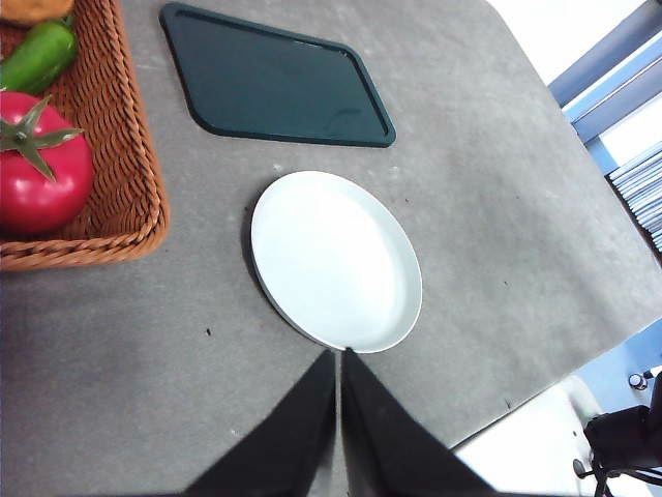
axial distance tip to the tomato: 0.147 metres
fingertip move to the green pepper (L/R, U/D, F/B): left by 0.209 metres, up by 0.089 metres, forward by 0.262 metres
wrist-cam gripper alignment to the tomato: left by 0.163 metres, up by 0.008 metres
forward distance from the jaw tips along the gripper's axis to the plate located at (336,264): 0.309 metres
the brown woven wicker basket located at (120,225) left-right relation to gripper: left
